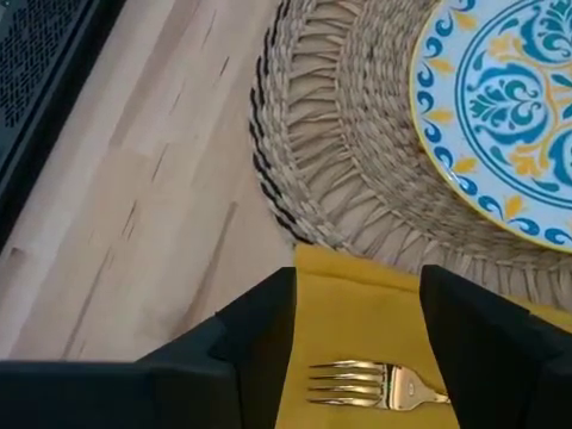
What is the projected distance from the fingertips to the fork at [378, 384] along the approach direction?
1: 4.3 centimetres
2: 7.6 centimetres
2
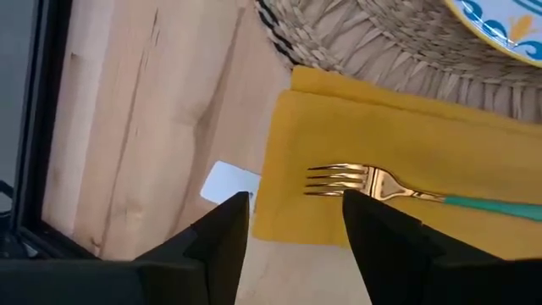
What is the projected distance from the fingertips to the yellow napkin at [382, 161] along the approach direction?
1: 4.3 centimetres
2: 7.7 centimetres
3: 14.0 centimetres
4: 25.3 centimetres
2
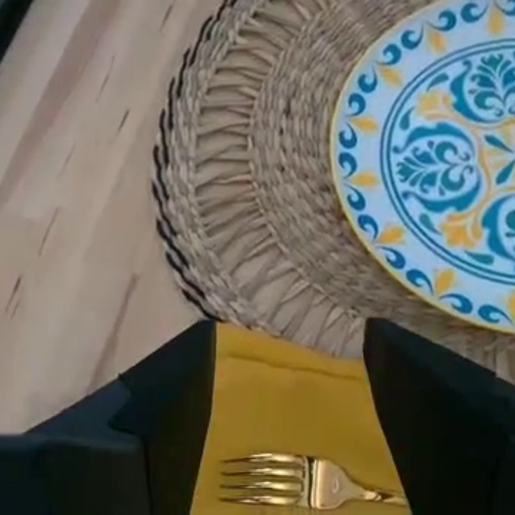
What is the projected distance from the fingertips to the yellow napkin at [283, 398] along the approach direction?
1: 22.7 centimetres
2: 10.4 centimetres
2
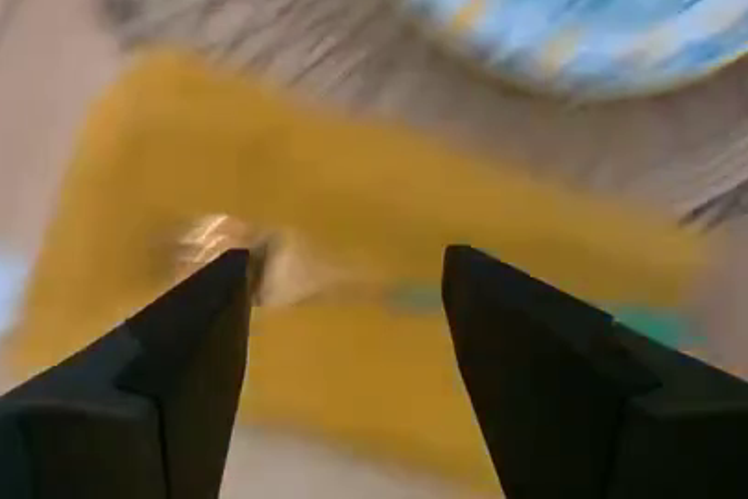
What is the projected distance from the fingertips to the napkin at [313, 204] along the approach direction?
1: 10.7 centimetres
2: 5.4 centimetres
1
